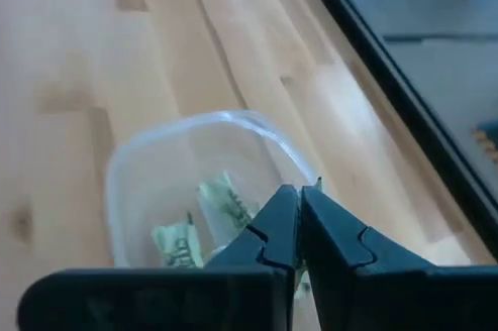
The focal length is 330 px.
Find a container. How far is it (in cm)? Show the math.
Position in the image: (222, 143)
Edges: (111, 241), (271, 125)
Span in pixels = sqrt((271 - 111)^2 + (241 - 125)^2) = 198 px
True span: about 12.7 cm
Depth = focal length * true span / span in pixels = 330 * 12.7 / 198 = 21.2 cm
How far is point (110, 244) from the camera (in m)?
0.169
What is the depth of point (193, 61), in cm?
25.7
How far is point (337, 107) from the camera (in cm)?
27.6
